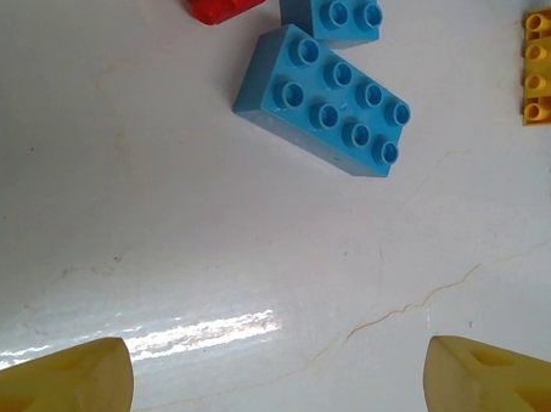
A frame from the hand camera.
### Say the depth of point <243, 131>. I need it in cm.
Maybe 17.1 centimetres.

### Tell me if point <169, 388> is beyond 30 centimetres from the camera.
no

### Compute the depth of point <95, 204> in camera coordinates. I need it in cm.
That's 14.5 centimetres.

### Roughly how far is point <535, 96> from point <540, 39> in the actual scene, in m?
Approximately 0.031 metres.

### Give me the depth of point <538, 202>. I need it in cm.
Approximately 28.4 centimetres.

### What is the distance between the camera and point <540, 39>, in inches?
That's 10.0 inches.

